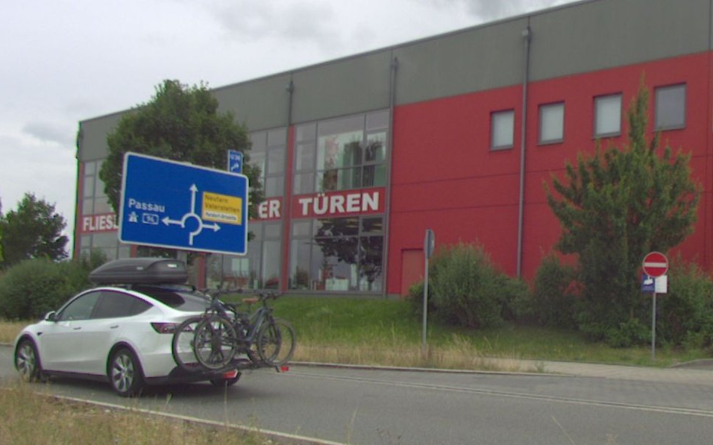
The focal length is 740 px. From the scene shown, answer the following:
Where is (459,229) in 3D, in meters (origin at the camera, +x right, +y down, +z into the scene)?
(4.13, 0.28, 29.52)

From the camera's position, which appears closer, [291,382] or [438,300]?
[291,382]

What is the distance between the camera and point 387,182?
32507mm

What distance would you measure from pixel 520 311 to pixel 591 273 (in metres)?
3.44

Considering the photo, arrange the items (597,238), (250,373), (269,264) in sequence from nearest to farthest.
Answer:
(250,373) < (597,238) < (269,264)

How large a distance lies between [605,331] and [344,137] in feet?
62.8

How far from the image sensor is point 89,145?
50.6 meters

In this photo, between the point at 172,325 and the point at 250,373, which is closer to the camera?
the point at 250,373

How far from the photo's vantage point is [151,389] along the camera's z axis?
1058 centimetres

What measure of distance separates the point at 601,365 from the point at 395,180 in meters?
17.0

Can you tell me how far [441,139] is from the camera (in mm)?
30641

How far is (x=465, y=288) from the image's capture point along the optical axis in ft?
71.0

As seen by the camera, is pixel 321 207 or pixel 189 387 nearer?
pixel 189 387

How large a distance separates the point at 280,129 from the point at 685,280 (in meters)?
23.1

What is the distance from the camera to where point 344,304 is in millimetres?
30534

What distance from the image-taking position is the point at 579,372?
14798 mm

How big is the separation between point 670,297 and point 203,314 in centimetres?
1354

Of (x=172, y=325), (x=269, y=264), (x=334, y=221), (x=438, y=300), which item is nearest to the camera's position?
(x=172, y=325)

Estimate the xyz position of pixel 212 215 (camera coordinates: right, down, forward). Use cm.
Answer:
(-398, -16, 2169)

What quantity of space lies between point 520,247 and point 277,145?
21.6 m

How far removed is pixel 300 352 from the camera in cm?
1046

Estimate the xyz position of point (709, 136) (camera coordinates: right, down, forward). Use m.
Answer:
(11.40, -2.74, 23.10)

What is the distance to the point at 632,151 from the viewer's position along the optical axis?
798 inches
